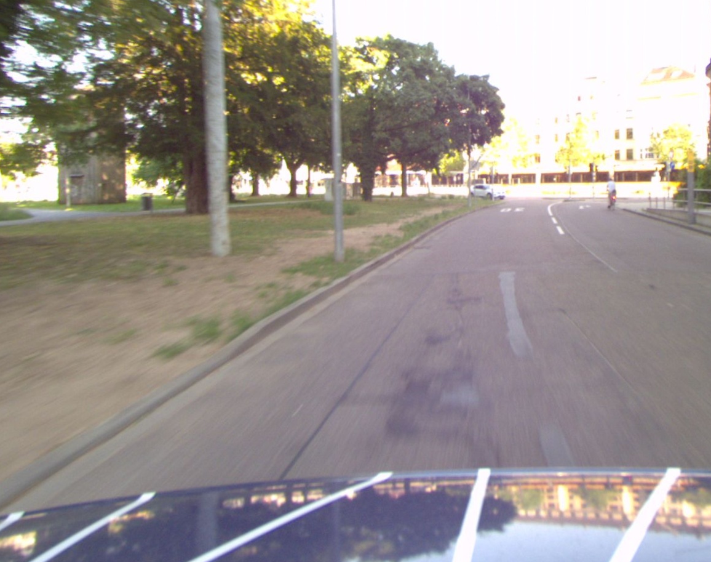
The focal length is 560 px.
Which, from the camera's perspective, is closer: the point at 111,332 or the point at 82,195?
the point at 111,332

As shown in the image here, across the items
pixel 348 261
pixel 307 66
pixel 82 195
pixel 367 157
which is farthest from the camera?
pixel 82 195

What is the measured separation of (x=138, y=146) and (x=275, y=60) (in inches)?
278

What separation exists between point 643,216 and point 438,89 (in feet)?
45.6

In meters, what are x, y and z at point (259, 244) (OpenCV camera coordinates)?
(-2.13, -0.96, 14.55)

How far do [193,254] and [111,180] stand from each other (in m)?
38.5

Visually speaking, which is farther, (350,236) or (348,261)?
(350,236)

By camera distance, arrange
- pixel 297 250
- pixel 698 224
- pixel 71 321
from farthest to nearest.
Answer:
pixel 698 224, pixel 297 250, pixel 71 321

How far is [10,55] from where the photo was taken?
39.8 ft

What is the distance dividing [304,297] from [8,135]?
7877 millimetres

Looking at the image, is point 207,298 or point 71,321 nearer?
point 71,321

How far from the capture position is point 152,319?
757 cm

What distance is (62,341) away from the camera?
675 centimetres

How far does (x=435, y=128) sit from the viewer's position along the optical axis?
30755 millimetres

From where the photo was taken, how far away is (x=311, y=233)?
58.7 feet

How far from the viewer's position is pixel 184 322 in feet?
24.2

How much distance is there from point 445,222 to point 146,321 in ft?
49.0

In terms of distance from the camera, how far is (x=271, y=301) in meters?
7.84

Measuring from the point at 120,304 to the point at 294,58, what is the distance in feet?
54.1

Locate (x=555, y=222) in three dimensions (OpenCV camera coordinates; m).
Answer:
(7.88, -2.20, 20.77)

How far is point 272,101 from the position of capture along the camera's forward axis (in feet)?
68.0

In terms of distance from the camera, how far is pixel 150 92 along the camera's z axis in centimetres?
2360

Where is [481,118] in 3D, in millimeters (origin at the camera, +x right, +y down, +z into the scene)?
(7529, -9518, 31337)
